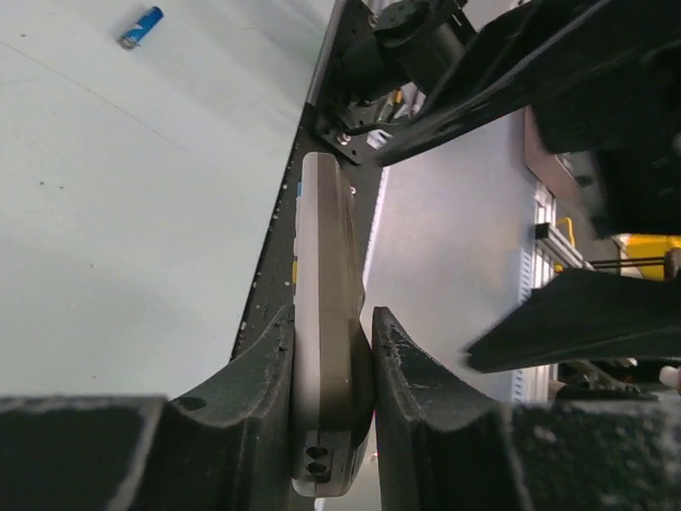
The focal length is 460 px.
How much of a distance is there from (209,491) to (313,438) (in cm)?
5.6

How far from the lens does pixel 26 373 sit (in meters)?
0.28

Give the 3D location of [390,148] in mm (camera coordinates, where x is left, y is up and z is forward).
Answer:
(-17, 36, 153)

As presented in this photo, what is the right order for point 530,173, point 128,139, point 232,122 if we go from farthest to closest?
point 530,173 → point 232,122 → point 128,139

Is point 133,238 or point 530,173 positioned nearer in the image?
point 133,238

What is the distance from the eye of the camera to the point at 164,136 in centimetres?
35.8

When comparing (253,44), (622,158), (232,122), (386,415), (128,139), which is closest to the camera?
(386,415)

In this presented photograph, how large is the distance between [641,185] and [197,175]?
307mm

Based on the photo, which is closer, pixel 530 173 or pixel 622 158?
pixel 622 158

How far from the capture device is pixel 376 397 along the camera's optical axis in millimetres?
110

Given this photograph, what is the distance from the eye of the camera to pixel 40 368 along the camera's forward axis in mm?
283

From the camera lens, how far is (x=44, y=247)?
29.3 centimetres

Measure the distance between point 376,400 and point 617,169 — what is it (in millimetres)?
154

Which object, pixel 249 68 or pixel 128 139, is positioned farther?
pixel 249 68

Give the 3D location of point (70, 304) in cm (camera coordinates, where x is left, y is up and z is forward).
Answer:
(17.6, -3.2, 29.9)

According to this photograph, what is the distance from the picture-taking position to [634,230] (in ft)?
0.65

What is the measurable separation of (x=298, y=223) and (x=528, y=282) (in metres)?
0.68

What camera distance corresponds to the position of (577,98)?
0.17 meters

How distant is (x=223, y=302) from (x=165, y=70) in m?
0.19

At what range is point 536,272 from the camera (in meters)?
0.78

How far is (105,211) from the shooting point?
0.32 m

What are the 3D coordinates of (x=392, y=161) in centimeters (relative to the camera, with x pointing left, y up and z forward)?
(-1.8, 3.2, 15.7)

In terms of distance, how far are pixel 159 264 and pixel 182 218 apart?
41mm
